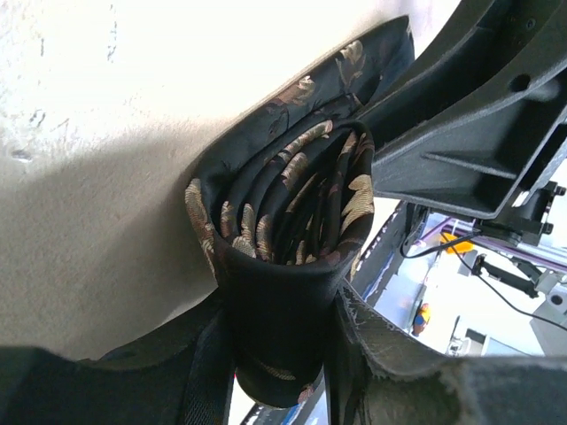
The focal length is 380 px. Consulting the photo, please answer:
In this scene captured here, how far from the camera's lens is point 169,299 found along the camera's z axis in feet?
0.46

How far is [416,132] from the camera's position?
15.6 cm

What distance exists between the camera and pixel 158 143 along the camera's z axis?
0.366 ft

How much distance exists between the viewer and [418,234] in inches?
20.72

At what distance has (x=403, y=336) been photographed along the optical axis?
0.08 metres

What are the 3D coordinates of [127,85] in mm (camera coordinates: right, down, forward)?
(-39, -32, 97)

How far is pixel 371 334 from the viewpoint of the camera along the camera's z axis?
8.6 centimetres

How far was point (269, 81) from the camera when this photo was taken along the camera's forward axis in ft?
0.48

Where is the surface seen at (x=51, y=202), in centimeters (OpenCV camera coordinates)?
(-5.4, -0.2, 9.1)

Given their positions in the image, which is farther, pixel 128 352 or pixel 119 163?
pixel 119 163

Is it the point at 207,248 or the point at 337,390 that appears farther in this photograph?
the point at 207,248

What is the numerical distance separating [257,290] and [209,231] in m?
0.02

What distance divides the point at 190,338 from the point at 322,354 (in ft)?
0.19

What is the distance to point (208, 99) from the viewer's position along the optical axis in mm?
122

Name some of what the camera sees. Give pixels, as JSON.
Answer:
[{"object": "tie", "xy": [291, 204]}]

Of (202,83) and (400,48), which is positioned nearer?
(202,83)

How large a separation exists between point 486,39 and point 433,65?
3.1cm

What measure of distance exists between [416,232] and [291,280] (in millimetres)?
436
